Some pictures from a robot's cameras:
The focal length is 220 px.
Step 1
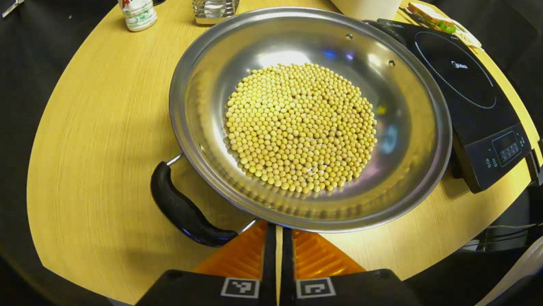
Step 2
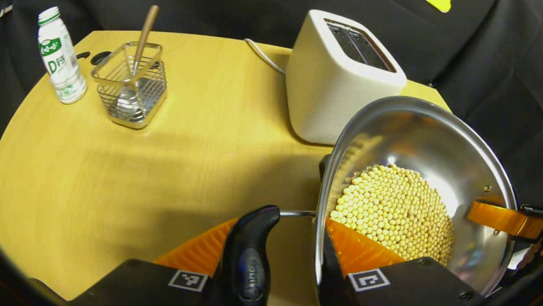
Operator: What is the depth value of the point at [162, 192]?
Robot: Roughly 25.5 cm.
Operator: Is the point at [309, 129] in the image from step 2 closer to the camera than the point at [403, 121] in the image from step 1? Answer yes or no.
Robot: No.
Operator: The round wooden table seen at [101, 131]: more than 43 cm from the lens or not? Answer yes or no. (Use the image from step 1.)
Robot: No.
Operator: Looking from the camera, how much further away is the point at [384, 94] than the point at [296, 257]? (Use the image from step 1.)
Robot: Roughly 12.2 cm.
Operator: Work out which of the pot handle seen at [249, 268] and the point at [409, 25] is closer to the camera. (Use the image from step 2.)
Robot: The pot handle seen at [249, 268].
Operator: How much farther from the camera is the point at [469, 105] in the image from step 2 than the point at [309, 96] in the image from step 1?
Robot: 50.6 cm.
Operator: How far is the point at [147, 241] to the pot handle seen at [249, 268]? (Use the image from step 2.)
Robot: Roughly 19.6 cm.
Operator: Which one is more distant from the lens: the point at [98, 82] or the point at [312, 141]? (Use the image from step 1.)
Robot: The point at [98, 82].
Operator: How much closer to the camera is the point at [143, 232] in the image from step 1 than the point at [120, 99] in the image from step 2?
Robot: 7.4 cm.
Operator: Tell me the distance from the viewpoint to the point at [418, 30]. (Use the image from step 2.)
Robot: Roughly 54.3 cm.
